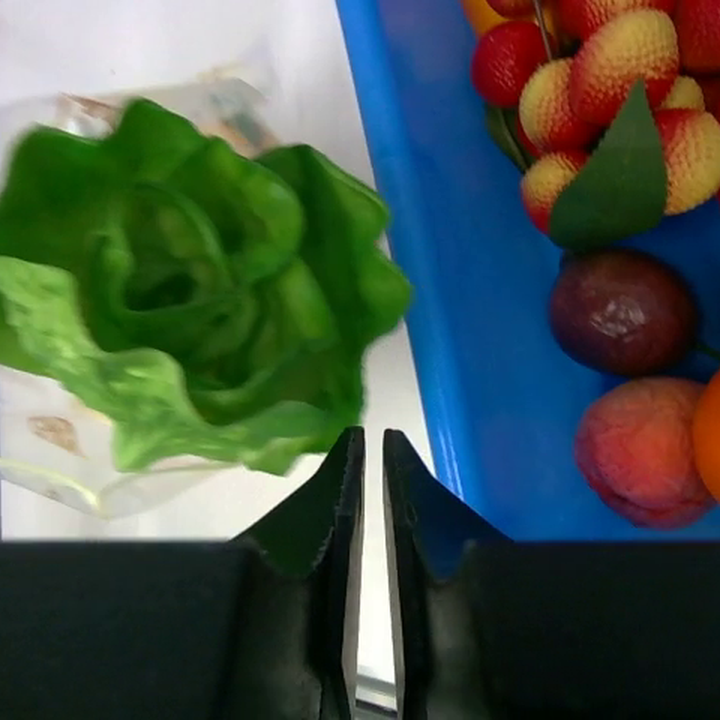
Question: If we want the dark plum and the lettuce less likely to touch, which way should the lettuce be nudged sideways in the picture, right or left?
Answer: left

Question: Suppose I rotate this shot 90° counterclockwise to make it portrait. Will the dark plum sit higher or lower in the frame than the lettuce?
Answer: higher

